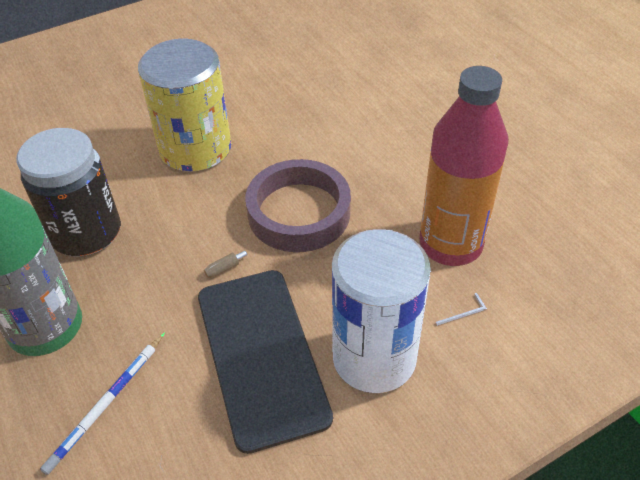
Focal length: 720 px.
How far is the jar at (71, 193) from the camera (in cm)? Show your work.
Physical span ≈ 11.2 cm
Endpoints: (42, 131), (98, 250)
Span in pixels = √((98 − 42)² + (250 − 131)²) = 132 px
Depth = focal length × physical span ÷ span in pixels = 720 × 11.2 ÷ 132 = 61.1 cm
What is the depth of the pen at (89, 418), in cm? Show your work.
Physical span ≈ 13.6 cm
Endpoints: (42, 472), (164, 333)
Span in pixels = √((164 − 42)² + (472 − 333)²) = 185 px
Depth = focal length × physical span ÷ span in pixels = 720 × 13.6 ÷ 185 = 52.9 cm
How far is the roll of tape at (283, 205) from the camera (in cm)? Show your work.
Physical span ≈ 9.4 cm
Endpoints: (246, 205), (350, 205)
Span in pixels = 350 − 246 = 104 px
Depth = focal length × physical span ÷ span in pixels = 720 × 9.4 ÷ 104 = 65.1 cm
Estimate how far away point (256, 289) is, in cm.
60.9
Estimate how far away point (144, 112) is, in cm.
77.9
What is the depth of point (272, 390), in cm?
54.6
